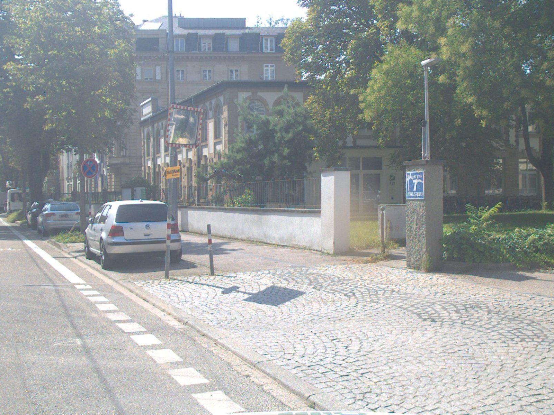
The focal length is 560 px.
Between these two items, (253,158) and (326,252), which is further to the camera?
(253,158)

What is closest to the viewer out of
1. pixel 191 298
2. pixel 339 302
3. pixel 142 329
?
pixel 142 329

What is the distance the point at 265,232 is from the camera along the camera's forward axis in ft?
53.3

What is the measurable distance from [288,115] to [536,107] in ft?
47.5

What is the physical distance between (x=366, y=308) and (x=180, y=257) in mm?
6227

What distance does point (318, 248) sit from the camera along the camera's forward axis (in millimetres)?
13632

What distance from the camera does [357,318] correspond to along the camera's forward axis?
7.07 m

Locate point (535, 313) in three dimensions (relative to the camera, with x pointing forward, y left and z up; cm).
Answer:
(673, -315, -124)

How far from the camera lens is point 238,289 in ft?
30.4

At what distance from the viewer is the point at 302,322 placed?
6979mm

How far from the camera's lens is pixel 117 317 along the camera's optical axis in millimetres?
7325

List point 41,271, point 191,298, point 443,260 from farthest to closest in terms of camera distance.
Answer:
point 41,271
point 443,260
point 191,298

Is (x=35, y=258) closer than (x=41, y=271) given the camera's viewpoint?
No

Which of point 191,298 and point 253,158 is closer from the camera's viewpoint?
point 191,298

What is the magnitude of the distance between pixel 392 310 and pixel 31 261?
10.2 m

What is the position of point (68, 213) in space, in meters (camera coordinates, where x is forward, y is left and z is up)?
(24.23, 8.96, -0.26)

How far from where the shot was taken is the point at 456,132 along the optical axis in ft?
60.9

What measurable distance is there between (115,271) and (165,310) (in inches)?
167

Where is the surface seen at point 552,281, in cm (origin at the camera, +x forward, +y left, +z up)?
(863, -431, -110)

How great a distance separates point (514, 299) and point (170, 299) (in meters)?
4.98

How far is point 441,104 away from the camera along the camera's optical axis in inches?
744

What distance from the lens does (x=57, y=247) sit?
1902 cm

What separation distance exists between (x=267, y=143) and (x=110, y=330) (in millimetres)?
21606
